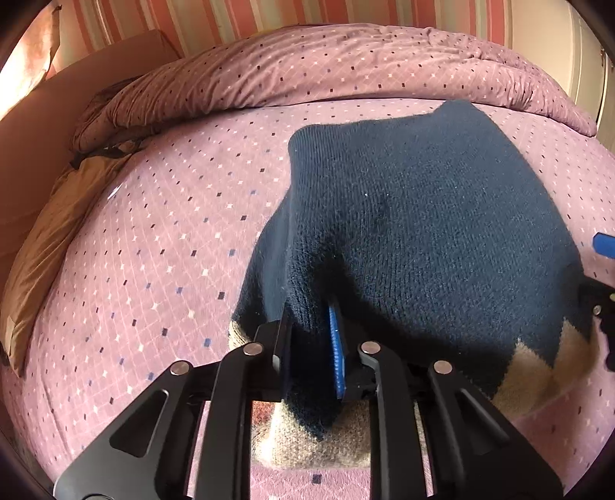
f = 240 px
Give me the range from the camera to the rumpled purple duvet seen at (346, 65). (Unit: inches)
15.6 in
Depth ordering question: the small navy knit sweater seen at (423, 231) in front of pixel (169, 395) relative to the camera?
no
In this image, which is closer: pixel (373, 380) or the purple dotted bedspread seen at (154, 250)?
pixel (373, 380)
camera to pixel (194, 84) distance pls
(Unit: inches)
17.3 in
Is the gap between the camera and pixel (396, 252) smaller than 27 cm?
yes
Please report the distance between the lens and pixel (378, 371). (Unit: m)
0.064 m
